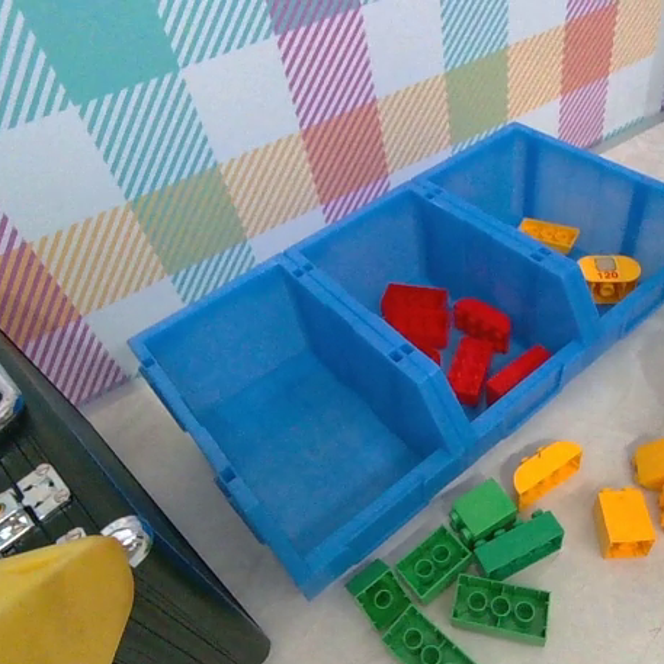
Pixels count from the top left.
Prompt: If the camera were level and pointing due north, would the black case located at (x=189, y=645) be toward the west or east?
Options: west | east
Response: west

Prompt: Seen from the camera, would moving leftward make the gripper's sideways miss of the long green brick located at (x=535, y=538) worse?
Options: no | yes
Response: yes

